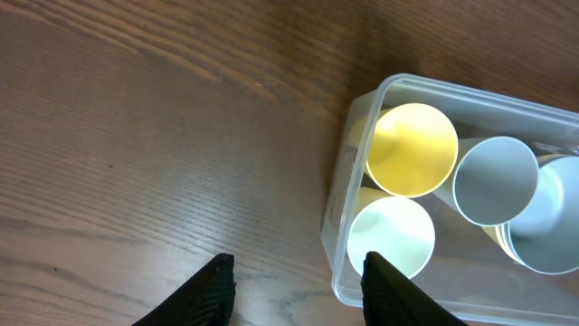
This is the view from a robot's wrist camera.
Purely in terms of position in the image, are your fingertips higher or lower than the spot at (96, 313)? In the image, the fingertips appear higher than the spot at (96, 313).
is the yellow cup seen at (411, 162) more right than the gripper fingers Yes
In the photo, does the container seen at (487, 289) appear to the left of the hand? No
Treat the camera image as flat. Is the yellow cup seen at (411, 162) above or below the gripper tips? The yellow cup seen at (411, 162) appears above the gripper tips in the camera image.
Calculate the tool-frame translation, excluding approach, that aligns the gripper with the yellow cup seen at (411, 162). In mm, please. Move 113mm right and 50mm down.
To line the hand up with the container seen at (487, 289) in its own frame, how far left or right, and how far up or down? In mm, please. It's 246mm right and 231mm down.
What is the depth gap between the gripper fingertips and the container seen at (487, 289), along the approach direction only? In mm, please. Something like 189mm.
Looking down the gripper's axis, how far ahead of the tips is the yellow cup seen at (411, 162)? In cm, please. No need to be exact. Something like 18cm.
